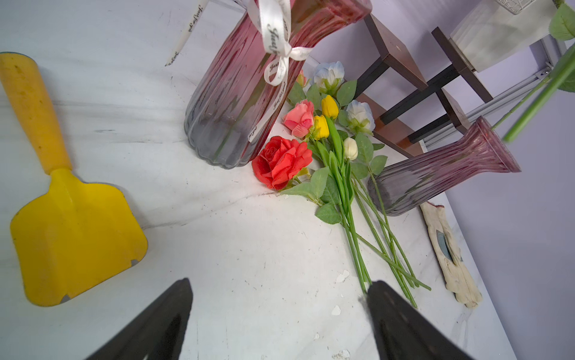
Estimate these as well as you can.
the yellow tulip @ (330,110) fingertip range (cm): 38.6
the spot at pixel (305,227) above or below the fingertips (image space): above
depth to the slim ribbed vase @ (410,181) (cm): 39.2
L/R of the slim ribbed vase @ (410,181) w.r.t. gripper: right
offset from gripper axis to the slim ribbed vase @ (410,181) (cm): 24.8 to the right; 9.6 down
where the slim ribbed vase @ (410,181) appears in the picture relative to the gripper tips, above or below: above
